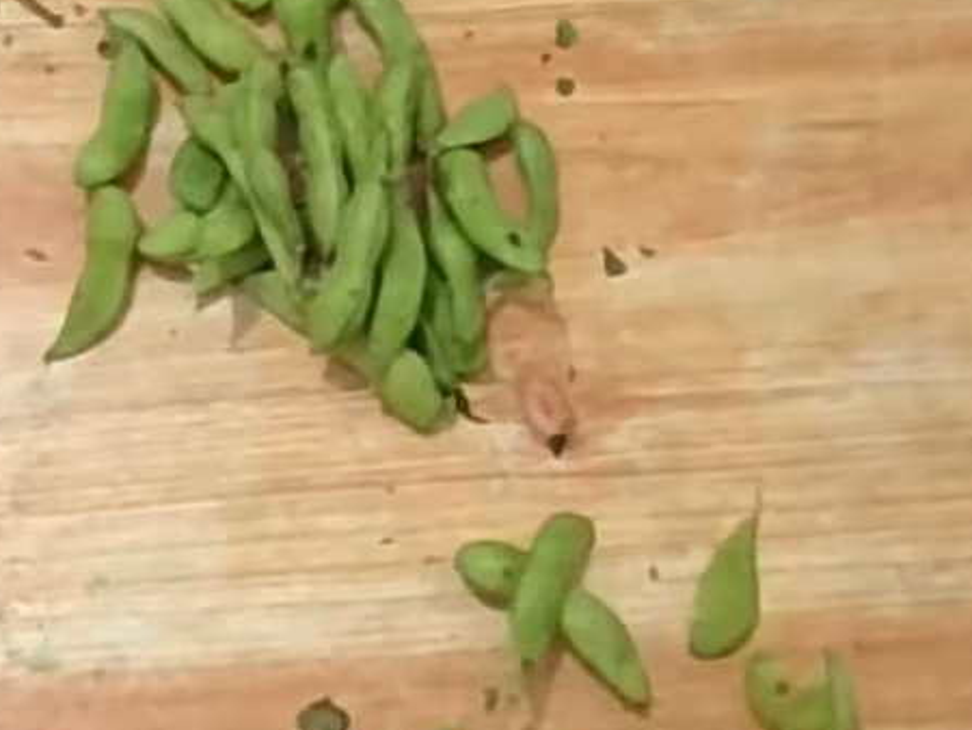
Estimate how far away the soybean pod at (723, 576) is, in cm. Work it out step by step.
Opposite edges: (757, 507), (701, 659)
True span ≈ 3.3 cm
Span in pixels = sqrt((757 - 701)^2 + (659 - 507)^2) = 162 px
Focal length ≈ 1380 px
Depth = focal length * true span / span in pixels = 1380 * 3.3 / 162 = 28.1 cm
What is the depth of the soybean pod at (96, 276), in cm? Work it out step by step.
Opposite edges: (114, 186), (66, 358)
True span ≈ 4.0 cm
Span in pixels = sqrt((114 - 66)^2 + (358 - 186)^2) = 179 px
Depth = focal length * true span / span in pixels = 1380 * 4.0 / 179 = 30.8 cm
